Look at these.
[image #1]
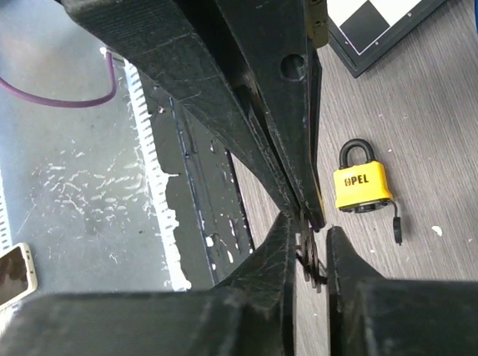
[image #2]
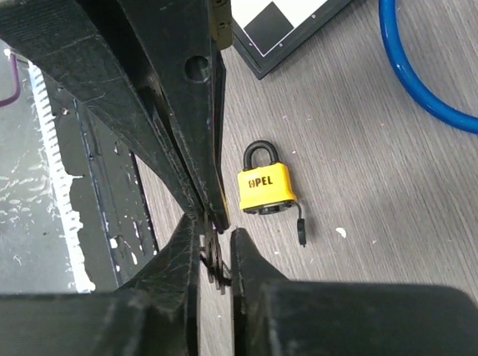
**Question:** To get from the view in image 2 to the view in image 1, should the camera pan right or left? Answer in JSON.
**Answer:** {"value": "left"}

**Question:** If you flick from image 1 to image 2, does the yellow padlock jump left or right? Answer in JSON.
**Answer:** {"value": "left"}

